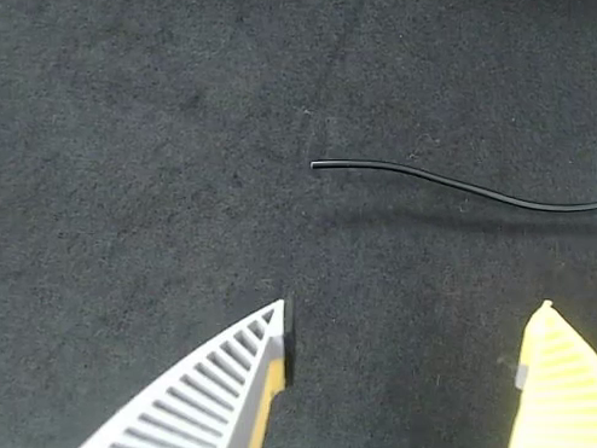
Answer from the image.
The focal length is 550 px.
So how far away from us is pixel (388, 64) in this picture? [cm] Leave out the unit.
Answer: 26.3
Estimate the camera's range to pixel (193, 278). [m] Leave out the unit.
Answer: 0.221
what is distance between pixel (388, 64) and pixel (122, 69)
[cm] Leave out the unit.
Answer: 12.4
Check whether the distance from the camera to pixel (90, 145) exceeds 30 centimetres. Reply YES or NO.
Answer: NO
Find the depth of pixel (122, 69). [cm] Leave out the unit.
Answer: 25.5
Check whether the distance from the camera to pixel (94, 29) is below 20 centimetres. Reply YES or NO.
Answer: NO
